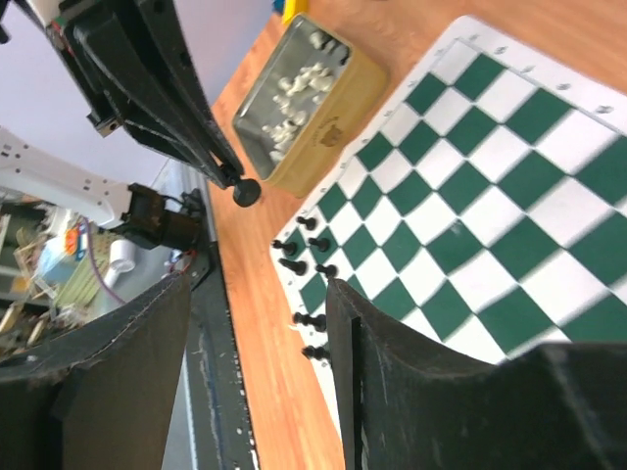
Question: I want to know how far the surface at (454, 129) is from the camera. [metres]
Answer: 0.388 metres

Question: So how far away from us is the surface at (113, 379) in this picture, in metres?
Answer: 0.076 metres

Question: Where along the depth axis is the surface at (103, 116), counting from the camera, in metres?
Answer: 0.265 metres

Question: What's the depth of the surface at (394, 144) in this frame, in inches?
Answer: 17.2 inches

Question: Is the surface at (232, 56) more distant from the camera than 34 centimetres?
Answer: Yep

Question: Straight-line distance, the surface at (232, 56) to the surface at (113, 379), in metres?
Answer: 0.820 metres

